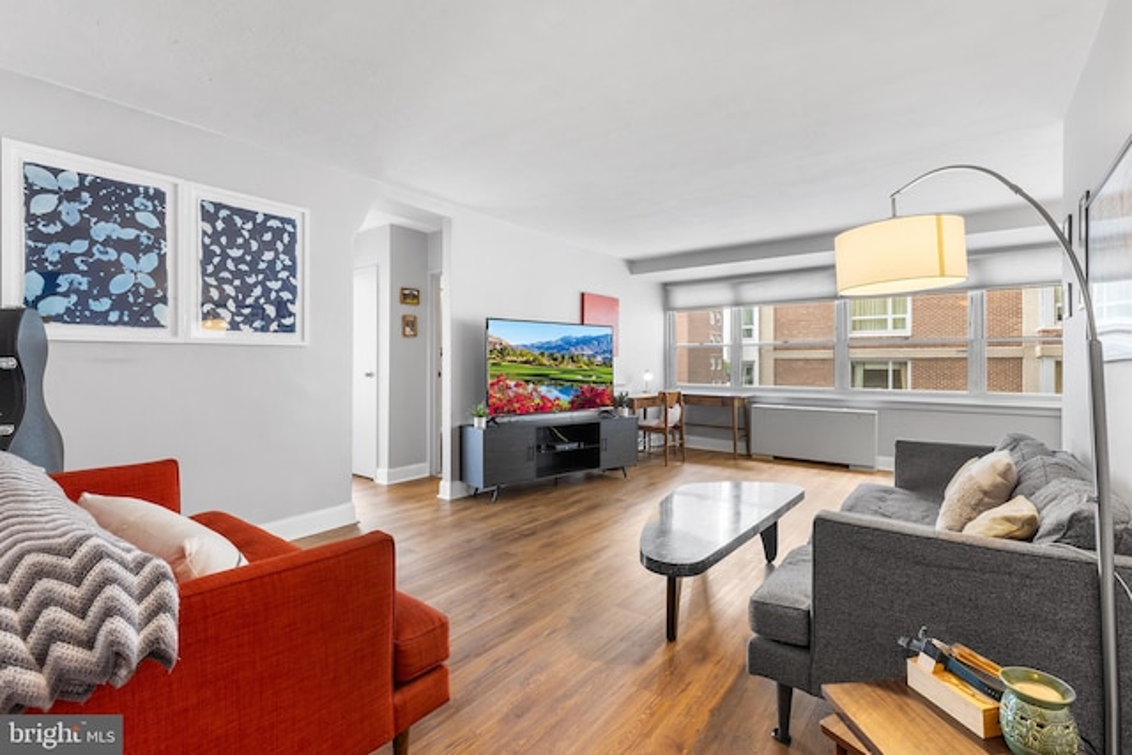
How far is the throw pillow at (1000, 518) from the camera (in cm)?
151.3
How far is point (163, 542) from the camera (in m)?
1.24
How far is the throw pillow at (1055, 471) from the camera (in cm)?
197.4
